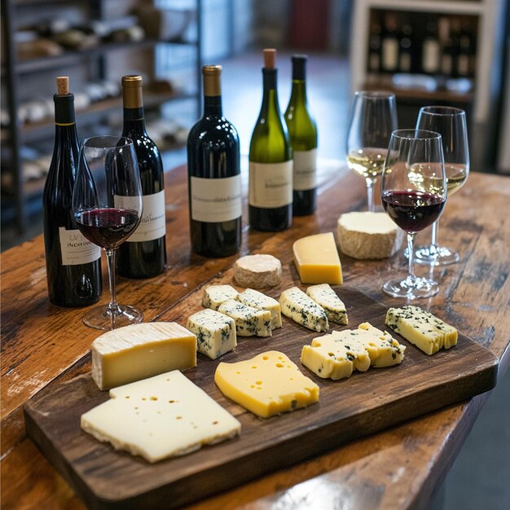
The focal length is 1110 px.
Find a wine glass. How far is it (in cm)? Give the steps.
Location: (108, 213)
Opposite edges: (105, 136), (112, 328)
Size in pixels = √((112 − 105)² + (328 − 136)²) = 192 px
Real size ≈ 24.6 cm
Distance from the camera = focal length × real size / size in pixels = 1110 × 24.6 / 192 = 142.2 cm
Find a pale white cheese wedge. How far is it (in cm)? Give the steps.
Location: (160, 418)
Opposite edges: (81, 418), (234, 418)
Size in pixels = 234 − 81 = 153 px
Real size ≈ 16.7 cm
Distance from the camera = focal length × real size / size in pixels = 1110 × 16.7 / 153 = 121.2 cm
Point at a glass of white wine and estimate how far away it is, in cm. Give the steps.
Location: (452, 168)
Opposite edges: (439, 264), (450, 107)
Size in pixels = √((450 − 439)² + (264 − 107)²) = 157 px
Real size ≈ 23.8 cm
Distance from the camera = focal length × real size / size in pixels = 1110 × 23.8 / 157 = 168.3 cm
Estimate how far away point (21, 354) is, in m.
1.412
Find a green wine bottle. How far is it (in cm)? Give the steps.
Location: (270, 160)
Opposite edges: (270, 49), (270, 230)
Size in pixels = 230 − 49 = 181 px
Real size ≈ 29.4 cm
Distance from the camera = focal length × real size / size in pixels = 1110 × 29.4 / 181 = 180.3 cm
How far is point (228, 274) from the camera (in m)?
1.652
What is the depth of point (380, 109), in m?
1.802
